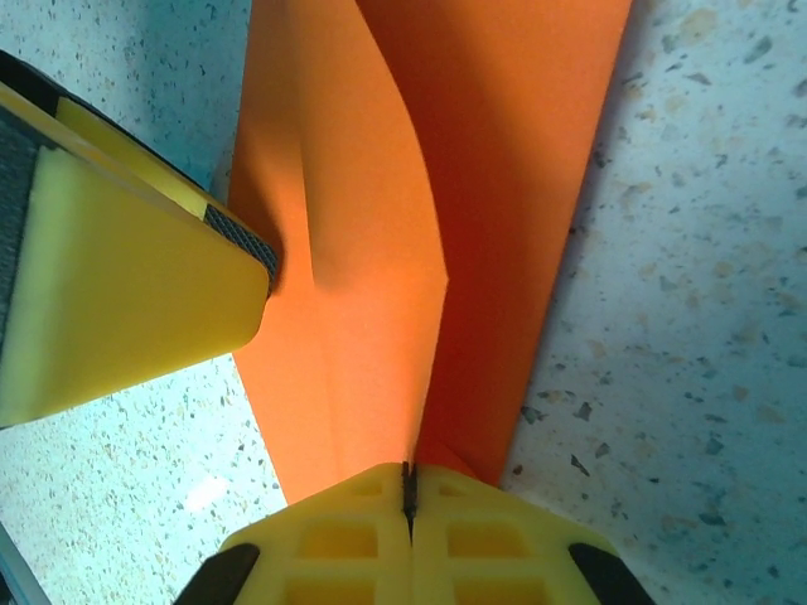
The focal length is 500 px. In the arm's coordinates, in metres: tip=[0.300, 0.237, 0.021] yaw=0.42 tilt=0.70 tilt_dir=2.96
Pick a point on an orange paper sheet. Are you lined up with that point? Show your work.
Orange paper sheet: at (396, 213)
Where the gripper would land, going straight down: (449, 466)
Offset right in the image ≈ 0.002 m
Offset up in the image ≈ 0.051 m
Image right, in the arm's axes = (cos(yaw), sin(yaw)) = (cos(0.42), sin(0.42)) = (0.913, 0.408)
Image up, in the arm's axes = (-sin(yaw), cos(yaw)) = (-0.408, 0.913)
Move = offset right × image right + offset up × image up = 0.002 × (0.913, 0.408) + 0.051 × (-0.408, 0.913) = (-0.019, 0.047) m
Goal = tip + move = (0.300, 0.237) + (-0.019, 0.047) = (0.281, 0.284) m
Distance to move = √((-0.019)² + 0.047²) = 0.051 m
Lined up (within 0.02 m)? 0.051 ≥ 0.02, so no
